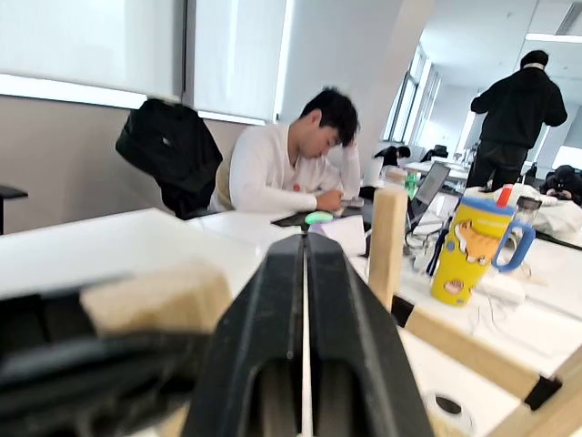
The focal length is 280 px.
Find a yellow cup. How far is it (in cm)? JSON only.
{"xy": [482, 225], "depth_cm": 47.5}
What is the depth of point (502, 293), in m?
0.58
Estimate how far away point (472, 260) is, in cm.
49.8
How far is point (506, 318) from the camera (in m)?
0.53
